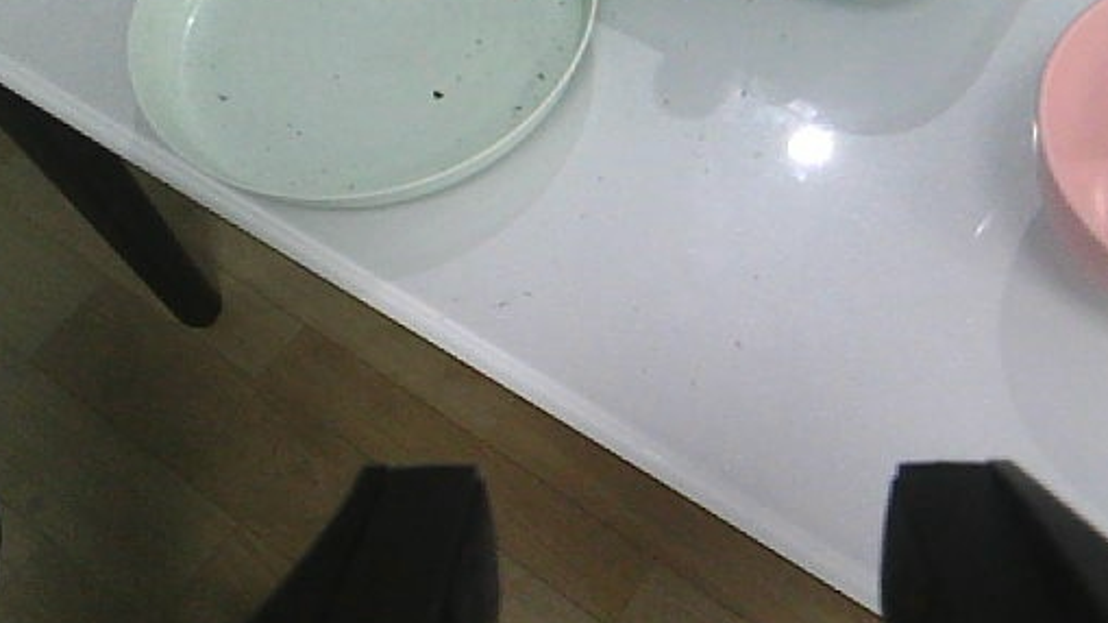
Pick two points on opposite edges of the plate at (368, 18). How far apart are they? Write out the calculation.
Actual size ≈ 18.2 cm
Opposite edges: (131, 20), (591, 20)
Size in the image = 591 − 131 = 460 px
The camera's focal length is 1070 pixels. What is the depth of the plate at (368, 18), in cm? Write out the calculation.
Depth = focal length × actual size / size in the image = 1070 × 18.2 / 460 = 42.3 cm
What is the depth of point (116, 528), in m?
1.157
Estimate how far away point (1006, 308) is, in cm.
37.0
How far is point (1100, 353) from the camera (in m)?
0.360
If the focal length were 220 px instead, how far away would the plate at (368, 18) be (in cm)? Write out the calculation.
Depth = focal length × actual size / size in the image = 220 × 18.2 / 460 = 8.7 cm
